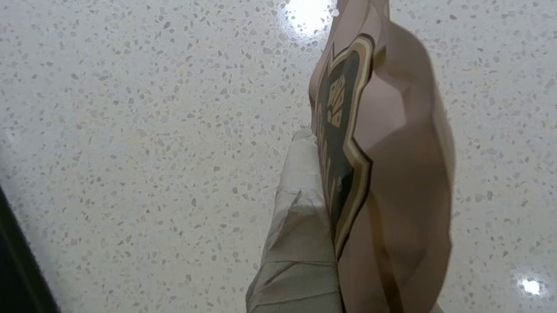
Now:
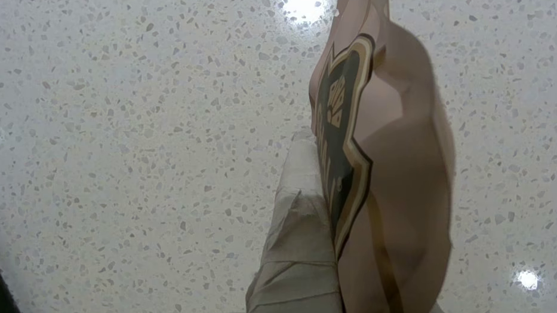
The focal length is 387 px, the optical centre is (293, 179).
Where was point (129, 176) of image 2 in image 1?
[147, 158]
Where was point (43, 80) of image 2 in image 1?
[72, 72]
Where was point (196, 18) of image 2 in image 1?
[208, 17]
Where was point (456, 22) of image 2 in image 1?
[438, 21]
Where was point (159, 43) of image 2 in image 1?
[175, 39]
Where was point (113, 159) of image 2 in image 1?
[132, 142]
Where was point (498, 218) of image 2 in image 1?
[478, 197]
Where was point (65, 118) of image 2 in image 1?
[91, 106]
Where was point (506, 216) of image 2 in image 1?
[485, 195]
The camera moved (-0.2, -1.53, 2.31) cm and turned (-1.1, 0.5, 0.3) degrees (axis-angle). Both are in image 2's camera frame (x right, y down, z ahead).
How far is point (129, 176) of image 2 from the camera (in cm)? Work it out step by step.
Same point in image 1: (147, 158)
Lens distortion: small
With the camera's turn undone = (147, 158) rotated by (1.1, -0.5, -0.3) degrees = (143, 151)
Parallax in y = 151 - 176 = -25 px
Pixels from centre = 151 - 179 = -28 px
Depth = (focal length * move down - pixels from centre * move ahead) / parallax = (387 * (-1.53) - (-28) * 2.31) / (-25) = (-592.11 - (-64.68)) / (-25) = -527.43 / (-25) = 21.1 cm
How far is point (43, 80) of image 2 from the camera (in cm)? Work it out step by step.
Same point in image 1: (72, 72)
Lens distortion: small
With the camera's turn undone = (72, 72) rotated by (1.1, -0.5, -0.3) degrees = (66, 65)
Parallax in x = 66 - 43 = 23 px
Pixels from centre = 66 - 293 = -227 px
Depth = (focal length * move right - pixels from centre * move ahead) / parallax = (387 * (-0.2) - (-227) * 2.31) / 23 = (-77.4 - (-524.37)) / 23 = 446.97 / 23 = 19.4 cm
